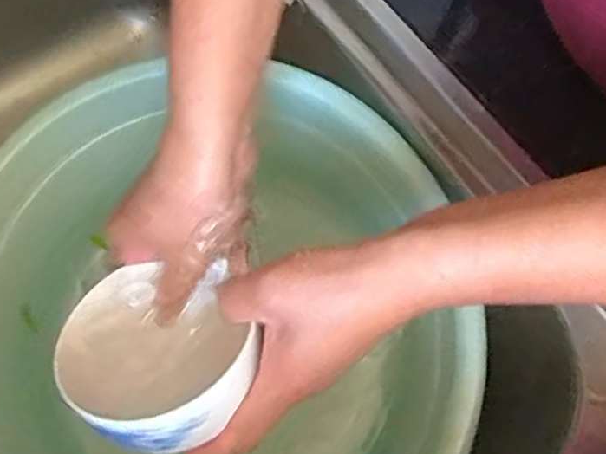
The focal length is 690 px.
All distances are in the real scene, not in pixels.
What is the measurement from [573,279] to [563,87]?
28.1 cm

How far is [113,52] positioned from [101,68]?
1.9 centimetres

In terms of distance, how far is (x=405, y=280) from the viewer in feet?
0.999

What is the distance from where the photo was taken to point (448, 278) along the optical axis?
299 millimetres

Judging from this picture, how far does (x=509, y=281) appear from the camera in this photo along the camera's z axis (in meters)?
0.292

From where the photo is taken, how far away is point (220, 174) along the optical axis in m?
0.337

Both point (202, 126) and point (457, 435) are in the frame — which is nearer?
point (202, 126)

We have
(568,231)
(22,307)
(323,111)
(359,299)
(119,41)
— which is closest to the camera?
(568,231)

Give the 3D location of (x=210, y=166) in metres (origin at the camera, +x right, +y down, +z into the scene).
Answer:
(-0.045, -0.029, 0.333)

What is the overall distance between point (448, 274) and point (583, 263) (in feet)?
0.175

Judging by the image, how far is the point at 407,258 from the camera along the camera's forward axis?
0.993 ft

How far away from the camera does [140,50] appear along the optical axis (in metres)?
0.674

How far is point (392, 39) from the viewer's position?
17.86 inches

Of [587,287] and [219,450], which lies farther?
[219,450]

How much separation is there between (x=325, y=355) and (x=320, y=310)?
22 mm

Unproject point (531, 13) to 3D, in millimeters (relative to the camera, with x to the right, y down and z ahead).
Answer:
(175, -165, 535)

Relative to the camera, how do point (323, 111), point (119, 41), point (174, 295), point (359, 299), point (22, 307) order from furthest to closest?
point (119, 41) → point (22, 307) → point (323, 111) → point (174, 295) → point (359, 299)

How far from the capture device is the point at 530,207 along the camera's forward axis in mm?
291

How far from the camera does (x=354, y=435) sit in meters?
0.531

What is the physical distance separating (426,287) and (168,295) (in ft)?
0.484

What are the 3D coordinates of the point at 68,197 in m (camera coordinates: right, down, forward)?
(-0.188, -0.023, 0.543)

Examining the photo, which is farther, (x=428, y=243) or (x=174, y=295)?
(x=174, y=295)
